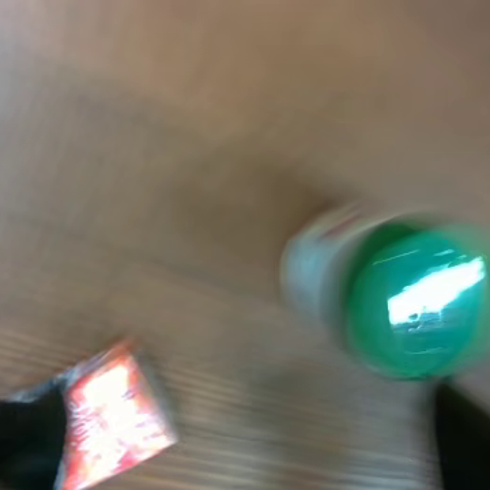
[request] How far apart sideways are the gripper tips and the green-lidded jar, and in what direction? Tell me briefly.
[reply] It comes to 5.5 cm right.
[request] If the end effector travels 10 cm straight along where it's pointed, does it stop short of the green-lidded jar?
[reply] No
